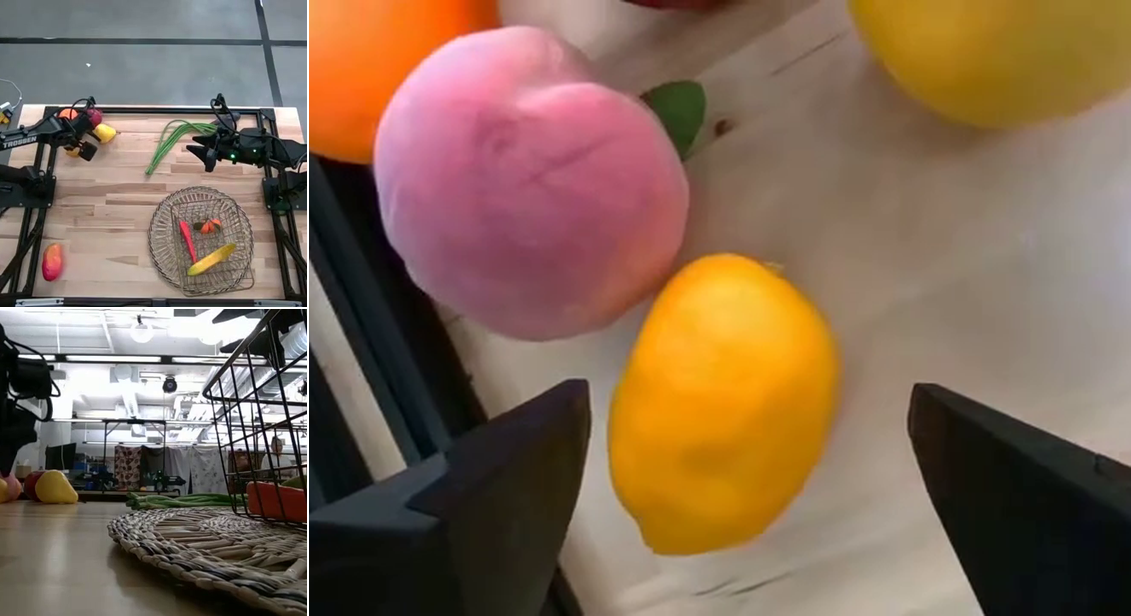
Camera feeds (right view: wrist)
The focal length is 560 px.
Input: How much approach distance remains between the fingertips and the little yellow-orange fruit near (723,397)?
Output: 19 mm
